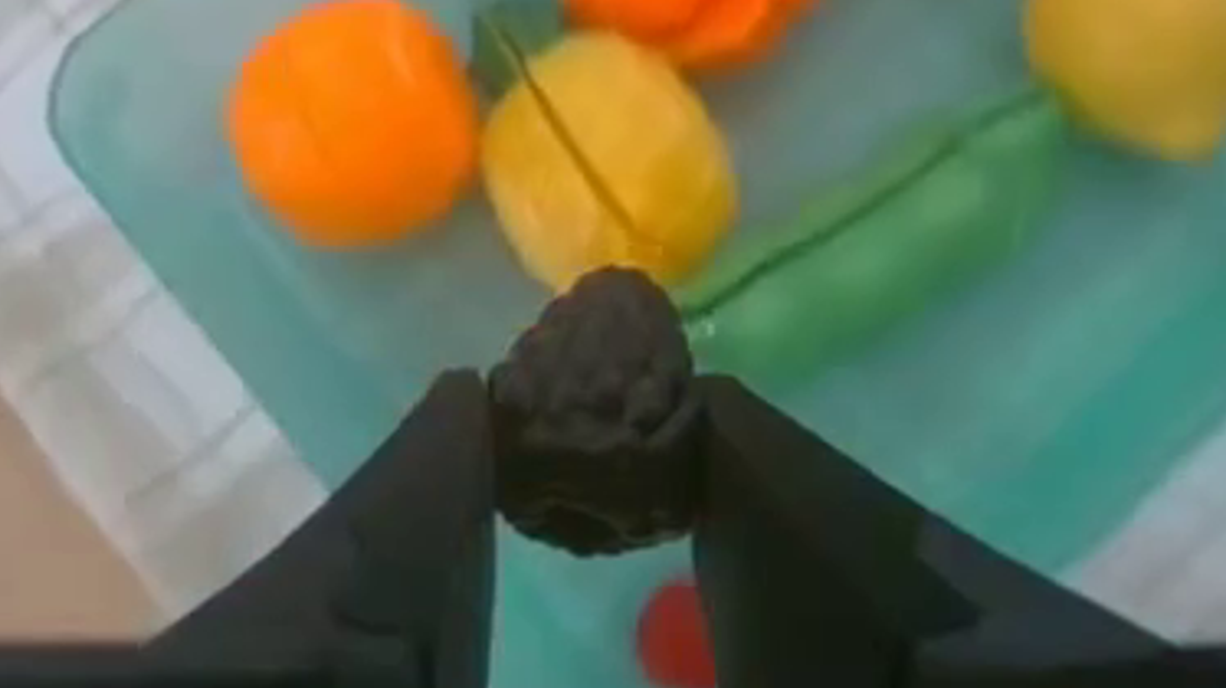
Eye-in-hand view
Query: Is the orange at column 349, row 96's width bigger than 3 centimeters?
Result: yes
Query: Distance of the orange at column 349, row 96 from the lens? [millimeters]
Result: 212 millimeters
